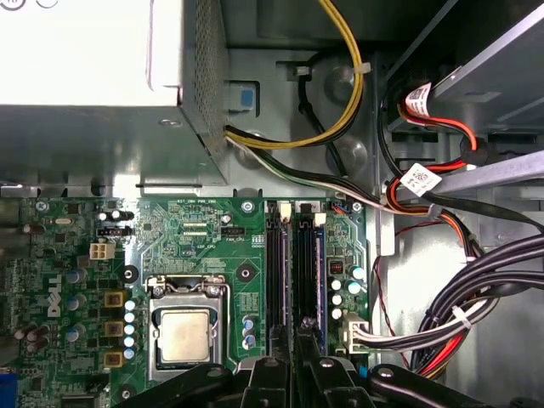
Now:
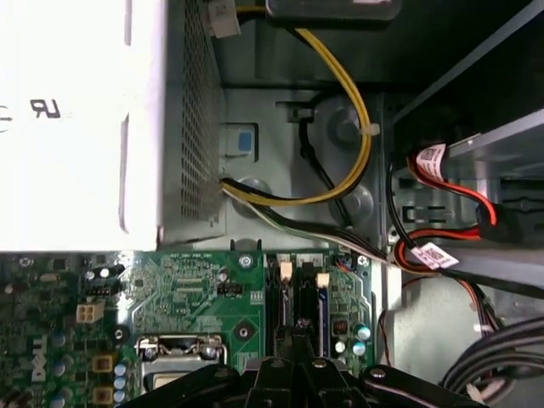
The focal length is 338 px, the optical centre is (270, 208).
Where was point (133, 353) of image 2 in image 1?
[142, 291]
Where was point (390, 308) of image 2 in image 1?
[384, 255]
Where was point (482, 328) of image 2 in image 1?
[467, 259]
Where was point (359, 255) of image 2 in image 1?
[354, 201]
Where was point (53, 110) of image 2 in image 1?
out of view
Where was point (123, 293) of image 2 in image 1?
[133, 236]
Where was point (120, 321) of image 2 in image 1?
[129, 262]
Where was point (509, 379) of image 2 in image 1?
[492, 298]
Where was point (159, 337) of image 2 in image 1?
[166, 277]
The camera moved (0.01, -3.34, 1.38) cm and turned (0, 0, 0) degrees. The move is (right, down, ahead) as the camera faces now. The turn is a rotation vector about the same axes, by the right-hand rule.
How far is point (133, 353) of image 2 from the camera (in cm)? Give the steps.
Match in image 1: (142, 291)
Lens distortion: small
Without the rotation = (142, 291) rotated by (0, 0, 0) degrees = (142, 291)
Disparity in y = 291 - 353 = -62 px
Pixels from centre = 291 - 208 = 83 px
Depth = (focal length * move down - pixels from centre * move ahead) / disparity = (338 * (-3.34) - 83 * 1.38) / (-62) = (-1128.92 - 114.54) / (-62) = -1243.46 / (-62) = 20.1 cm
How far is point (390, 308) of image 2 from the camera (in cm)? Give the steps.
Match in image 1: (384, 255)
Lens distortion: small
Without the rotation = (384, 255) rotated by (0, 0, 0) degrees = (384, 255)
Disparity in y = 255 - 308 = -53 px
Pixels from centre = 255 - 208 = 47 px
Depth = (focal length * move down - pixels from centre * move ahead) / disparity = (338 * (-3.34) - 47 * 1.38) / (-53) = (-1128.92 - 64.86) / (-53) = -1193.78 / (-53) = 22.5 cm
